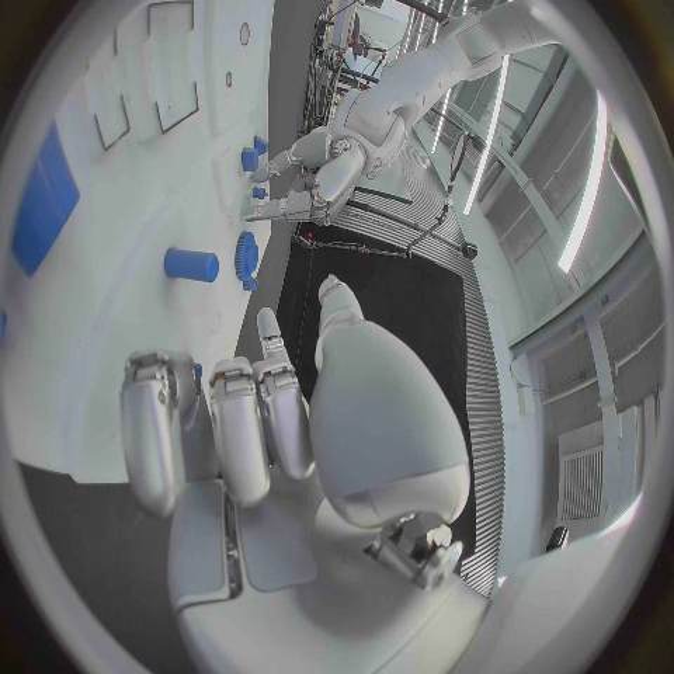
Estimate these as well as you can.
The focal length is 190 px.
How far does the surface at (209, 205) sit from the surface at (461, 267)?
a. 4.0 m b. 2.0 m
b
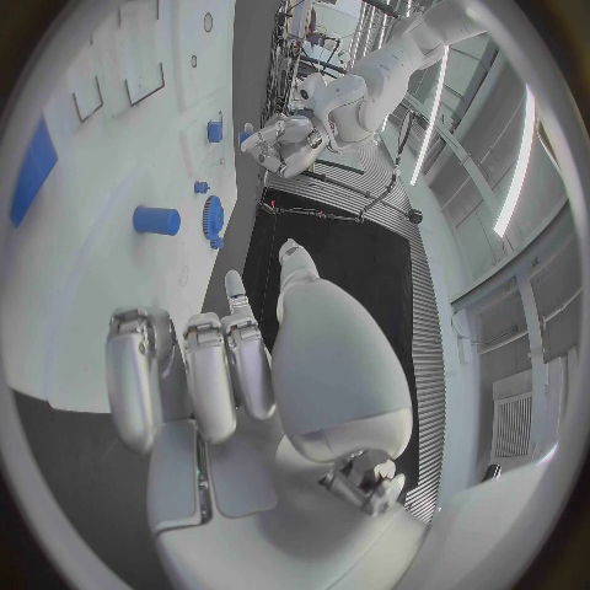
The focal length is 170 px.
How far does the surface at (413, 196) sit from the surface at (247, 230)?
a. 3.7 m b. 2.5 m
b
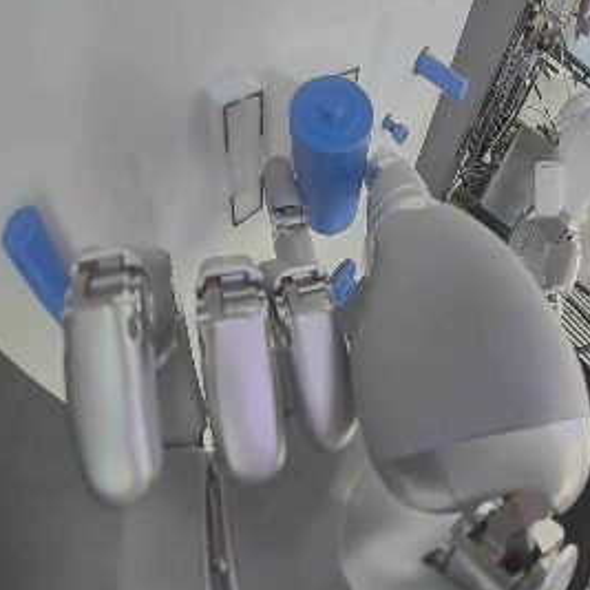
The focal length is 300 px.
How far does the surface at (507, 188) sit from the surface at (235, 38)?
a. 0.3 m b. 1.0 m c. 0.6 m d. 0.4 m
b
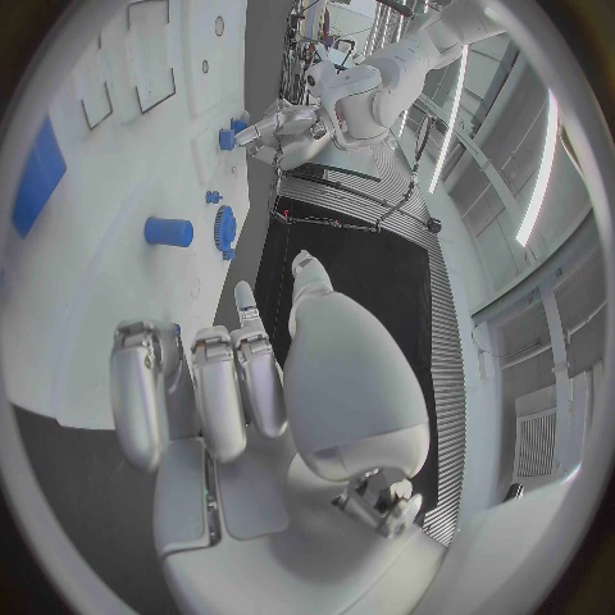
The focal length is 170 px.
How far does the surface at (405, 250) sit from the surface at (446, 194)?
a. 2.2 m b. 1.1 m c. 8.4 m d. 4.3 m
a
